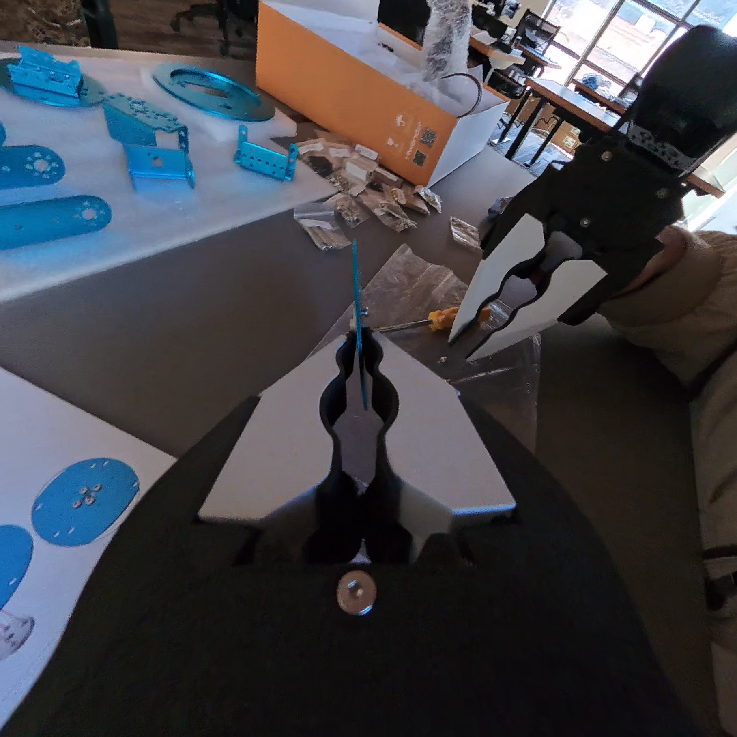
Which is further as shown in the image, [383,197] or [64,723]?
[383,197]

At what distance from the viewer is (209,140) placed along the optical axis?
0.325m

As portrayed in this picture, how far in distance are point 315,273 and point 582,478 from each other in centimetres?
26.3

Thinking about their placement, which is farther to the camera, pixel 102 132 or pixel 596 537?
pixel 102 132

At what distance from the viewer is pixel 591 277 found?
8.40 inches

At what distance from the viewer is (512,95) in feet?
11.389

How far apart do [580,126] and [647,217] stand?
2419 millimetres

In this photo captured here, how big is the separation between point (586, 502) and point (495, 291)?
0.163 metres

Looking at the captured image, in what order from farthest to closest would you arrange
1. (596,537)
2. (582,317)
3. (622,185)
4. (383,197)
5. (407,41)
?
(407,41), (383,197), (582,317), (622,185), (596,537)

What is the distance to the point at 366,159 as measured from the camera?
0.372 m

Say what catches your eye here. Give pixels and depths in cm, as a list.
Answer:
- opened orange box (354, 89): 39.9 cm

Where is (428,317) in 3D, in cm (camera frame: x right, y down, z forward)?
(5.2, -4.4, 28.2)

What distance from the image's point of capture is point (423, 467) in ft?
0.245

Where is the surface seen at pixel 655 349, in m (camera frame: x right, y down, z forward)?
(0.291, -0.019, 0.335)

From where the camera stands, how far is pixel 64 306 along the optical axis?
0.184m

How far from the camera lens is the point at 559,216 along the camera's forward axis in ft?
0.714

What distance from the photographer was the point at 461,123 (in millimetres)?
398

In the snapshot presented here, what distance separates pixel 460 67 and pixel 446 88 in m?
0.047
